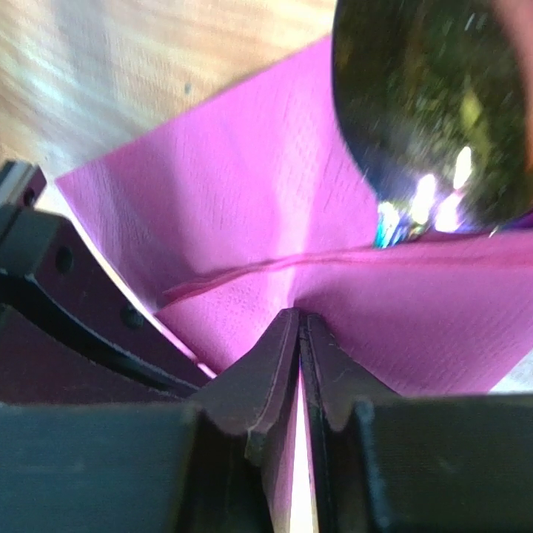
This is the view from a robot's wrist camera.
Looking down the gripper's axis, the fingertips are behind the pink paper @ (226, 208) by 1 in.
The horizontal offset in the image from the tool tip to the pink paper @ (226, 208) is 1 in left.
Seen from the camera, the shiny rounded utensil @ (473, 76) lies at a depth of 3 in.
